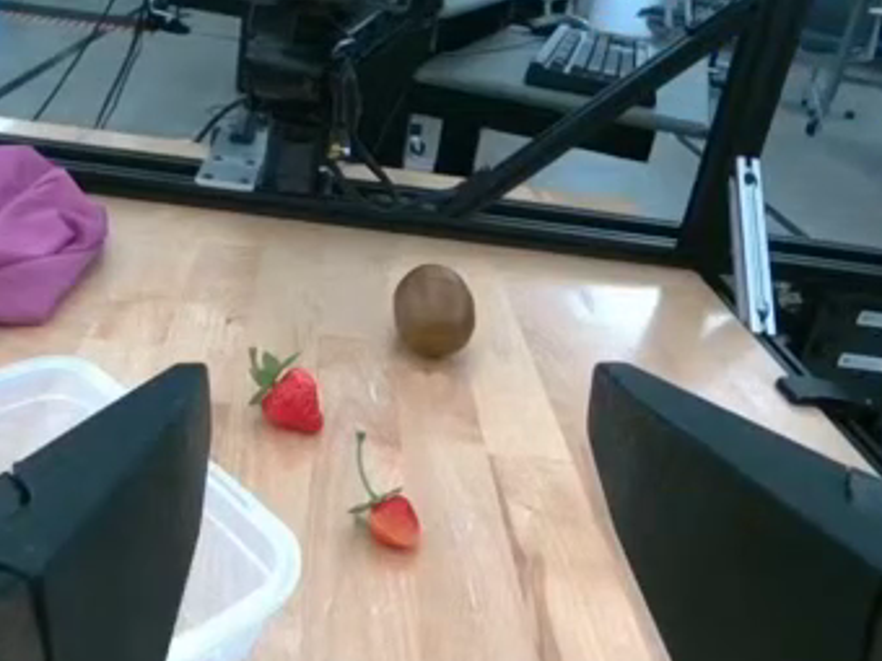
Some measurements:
### 0.1 m forward along the gripper axis — would that still leave it short of the small strawberry at (286, 387)?
yes

### Is the small strawberry at (286, 387) to the gripper's left or to its right?
left

